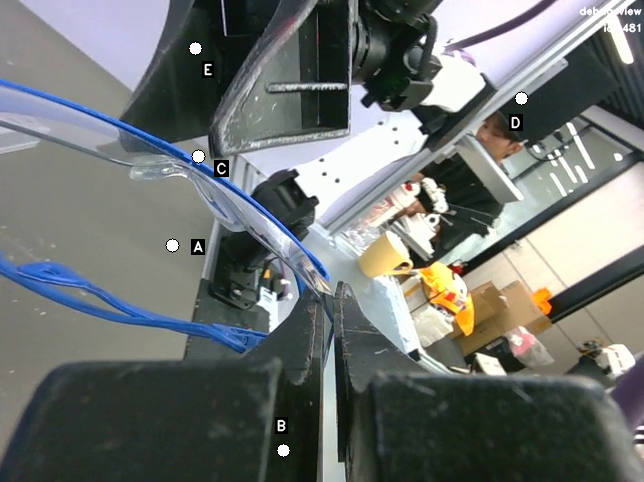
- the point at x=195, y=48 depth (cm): 19.0
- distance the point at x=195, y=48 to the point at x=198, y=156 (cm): 53.6
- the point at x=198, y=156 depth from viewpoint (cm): 69.7
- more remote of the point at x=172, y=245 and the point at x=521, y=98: point at x=521, y=98
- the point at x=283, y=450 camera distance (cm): 4.6
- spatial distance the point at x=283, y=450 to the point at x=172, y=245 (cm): 49.7
